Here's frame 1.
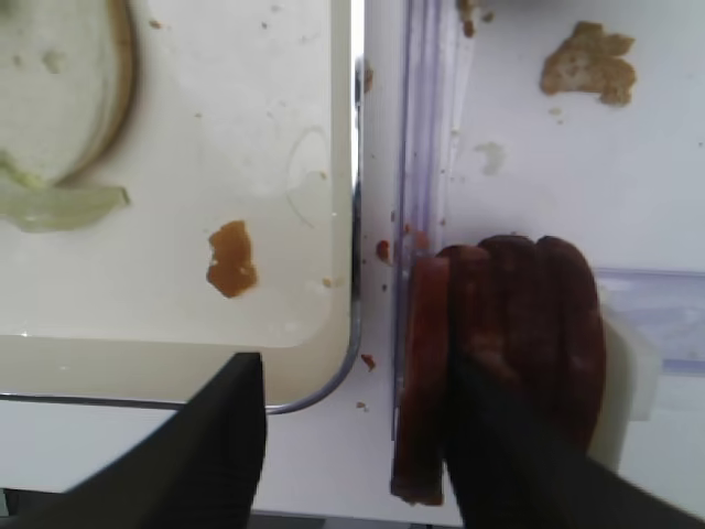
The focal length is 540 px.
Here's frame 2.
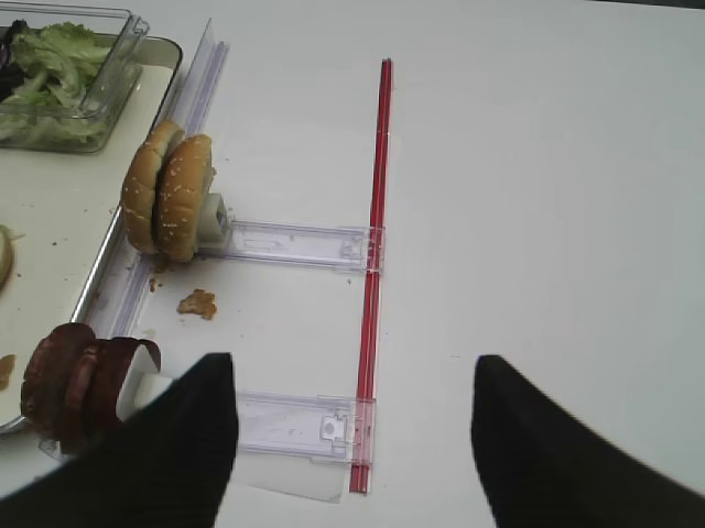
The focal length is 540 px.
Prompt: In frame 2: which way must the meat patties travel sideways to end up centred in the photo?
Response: Right

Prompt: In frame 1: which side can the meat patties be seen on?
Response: Right

